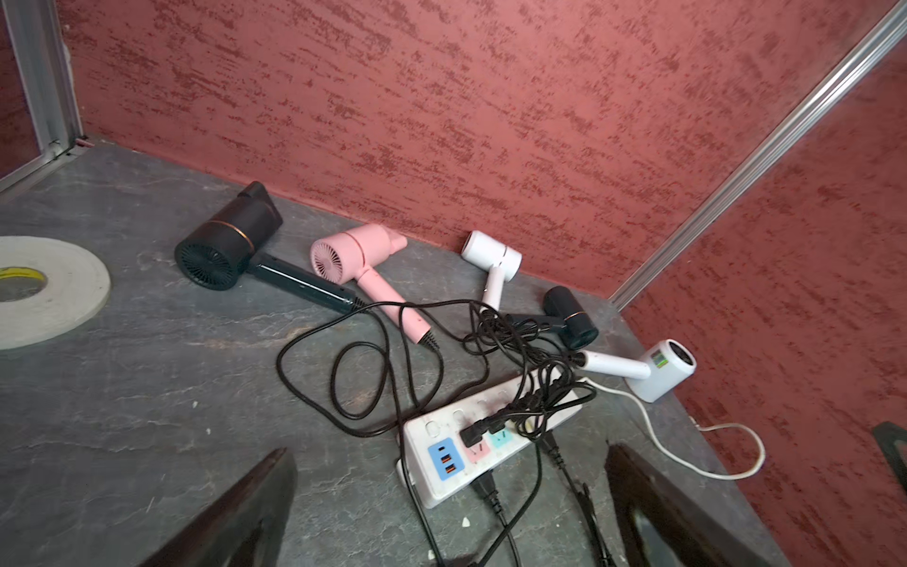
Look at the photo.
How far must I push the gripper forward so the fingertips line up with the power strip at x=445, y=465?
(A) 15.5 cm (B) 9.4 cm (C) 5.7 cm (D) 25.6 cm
(A)
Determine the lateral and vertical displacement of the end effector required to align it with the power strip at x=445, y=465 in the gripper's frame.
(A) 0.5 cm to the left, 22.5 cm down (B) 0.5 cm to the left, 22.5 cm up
(A)
